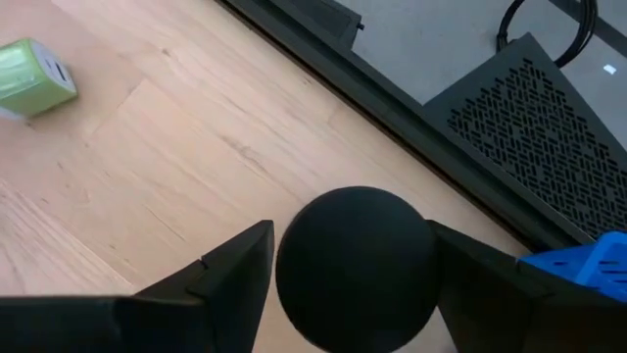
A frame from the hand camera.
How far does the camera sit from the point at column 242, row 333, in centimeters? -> Roughly 7.6 centimeters.
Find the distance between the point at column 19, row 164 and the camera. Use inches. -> The depth is 7.2 inches.
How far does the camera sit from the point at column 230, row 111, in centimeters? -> Maybe 19.5 centimeters.
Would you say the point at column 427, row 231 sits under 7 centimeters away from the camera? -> No
